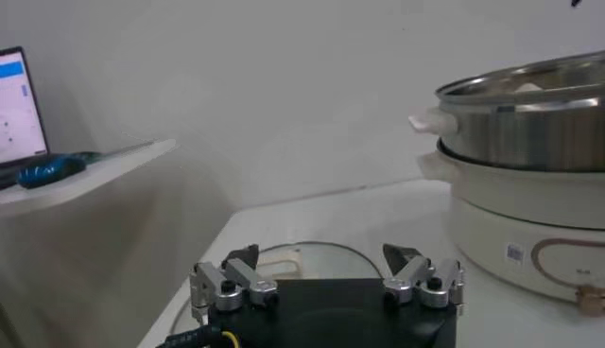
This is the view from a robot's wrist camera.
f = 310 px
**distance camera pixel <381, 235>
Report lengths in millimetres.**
It's about 518 mm away.

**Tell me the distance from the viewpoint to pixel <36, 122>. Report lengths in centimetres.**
66.5 cm, roughly.

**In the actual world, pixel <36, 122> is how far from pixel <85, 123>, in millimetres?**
Roughly 103 mm.

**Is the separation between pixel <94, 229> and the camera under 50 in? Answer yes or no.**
yes

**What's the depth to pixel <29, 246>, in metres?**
Somewhere near 0.885 m.

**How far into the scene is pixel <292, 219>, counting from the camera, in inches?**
Roughly 25.8 in.

